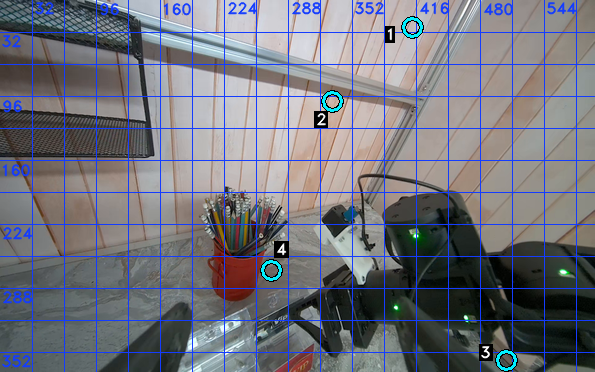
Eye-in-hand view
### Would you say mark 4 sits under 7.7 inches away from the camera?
no

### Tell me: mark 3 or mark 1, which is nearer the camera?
mark 3

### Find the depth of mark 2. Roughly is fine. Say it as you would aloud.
twenty-two inches

